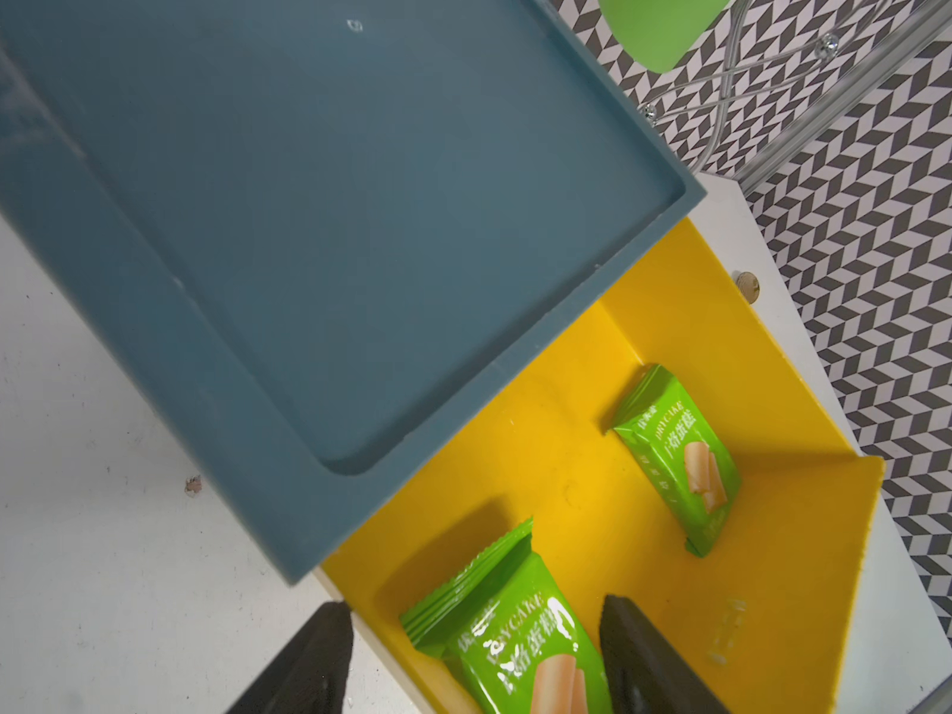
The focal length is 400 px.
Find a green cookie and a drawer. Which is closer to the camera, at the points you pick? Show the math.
Green cookie: pixel (513, 644), depth ≈ 15.3 cm
Drawer: pixel (564, 444), depth ≈ 20.8 cm
Comparison: 15.3 < 20.8
Closer to the camera: green cookie
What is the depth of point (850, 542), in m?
0.165
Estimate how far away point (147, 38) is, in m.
0.099
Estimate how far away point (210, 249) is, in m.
0.091
